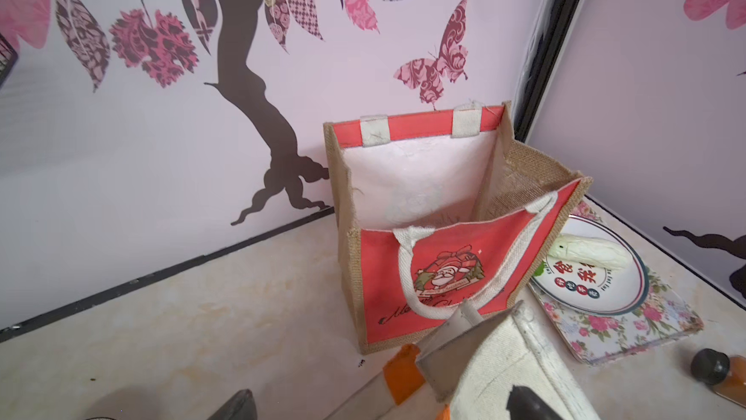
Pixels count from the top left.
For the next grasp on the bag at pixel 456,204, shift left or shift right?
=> right
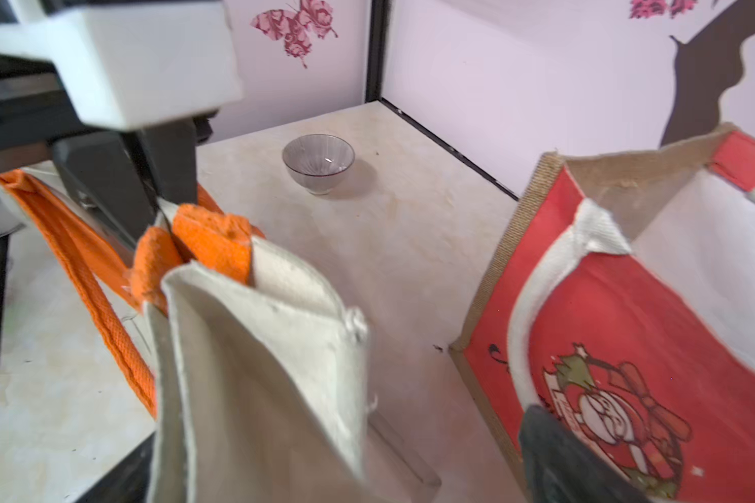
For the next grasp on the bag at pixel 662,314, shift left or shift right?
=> right
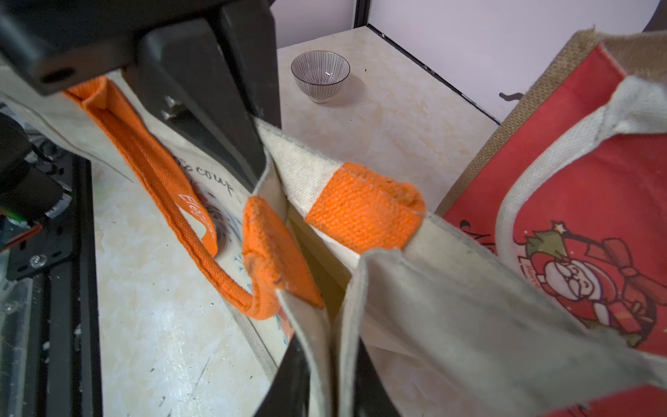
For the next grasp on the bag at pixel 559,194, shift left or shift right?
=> right
